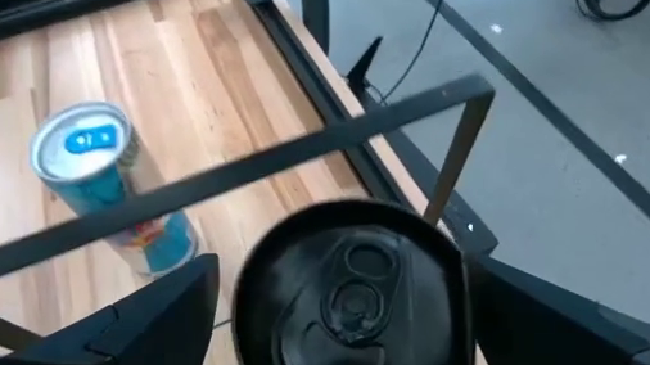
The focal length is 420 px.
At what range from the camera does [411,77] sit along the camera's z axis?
5.238 ft

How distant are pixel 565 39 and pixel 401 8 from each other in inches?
26.49

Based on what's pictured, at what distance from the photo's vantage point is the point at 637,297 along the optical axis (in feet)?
3.66

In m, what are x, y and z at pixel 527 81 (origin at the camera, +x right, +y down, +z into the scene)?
(0.750, -0.374, 1.579)

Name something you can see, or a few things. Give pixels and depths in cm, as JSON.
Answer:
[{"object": "black-topped white can", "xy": [347, 307], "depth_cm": 9.3}]

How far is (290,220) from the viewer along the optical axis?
102 millimetres

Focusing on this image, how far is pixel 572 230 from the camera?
123.2 cm

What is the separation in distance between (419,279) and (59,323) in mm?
291

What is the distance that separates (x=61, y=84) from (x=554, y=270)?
4.019ft

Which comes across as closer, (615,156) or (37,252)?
(37,252)

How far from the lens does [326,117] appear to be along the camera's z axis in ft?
1.22

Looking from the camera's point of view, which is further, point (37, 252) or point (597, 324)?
point (37, 252)

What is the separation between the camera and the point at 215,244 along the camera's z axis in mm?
316

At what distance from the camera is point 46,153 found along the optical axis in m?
0.20

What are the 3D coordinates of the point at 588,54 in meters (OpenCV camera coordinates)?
(1.022, -0.495, 1.656)

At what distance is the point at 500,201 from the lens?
1.29 metres

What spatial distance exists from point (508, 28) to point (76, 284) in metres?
1.87

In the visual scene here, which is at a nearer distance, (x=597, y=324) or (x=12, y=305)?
(x=597, y=324)
